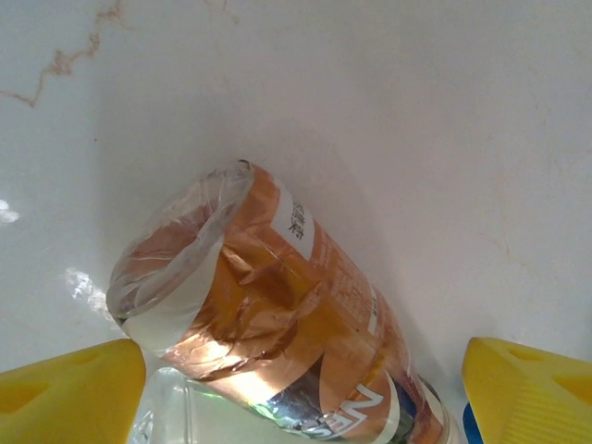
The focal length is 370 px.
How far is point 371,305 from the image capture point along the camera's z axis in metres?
0.11

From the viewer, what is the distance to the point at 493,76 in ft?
0.51

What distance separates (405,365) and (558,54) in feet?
0.51

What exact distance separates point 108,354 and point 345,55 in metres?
0.12

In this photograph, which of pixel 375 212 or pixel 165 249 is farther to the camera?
pixel 375 212

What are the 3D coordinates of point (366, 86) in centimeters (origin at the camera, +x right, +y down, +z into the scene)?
(2.8, -5.3, 14.2)

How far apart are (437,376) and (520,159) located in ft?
0.38

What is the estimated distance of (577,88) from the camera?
6.69 inches

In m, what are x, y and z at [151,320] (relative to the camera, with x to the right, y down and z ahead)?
(-0.031, 0.021, 0.077)

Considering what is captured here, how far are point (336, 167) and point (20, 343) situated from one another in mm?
133

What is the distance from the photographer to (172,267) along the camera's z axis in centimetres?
8.3

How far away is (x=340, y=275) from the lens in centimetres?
10.3

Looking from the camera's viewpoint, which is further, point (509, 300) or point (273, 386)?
point (509, 300)

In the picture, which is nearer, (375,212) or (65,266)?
(65,266)

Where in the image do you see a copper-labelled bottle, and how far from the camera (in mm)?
[277, 314], 83 mm

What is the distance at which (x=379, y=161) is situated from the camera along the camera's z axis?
0.495ft

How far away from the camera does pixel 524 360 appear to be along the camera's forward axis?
0.07m

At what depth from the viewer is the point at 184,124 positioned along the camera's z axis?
5.02 inches
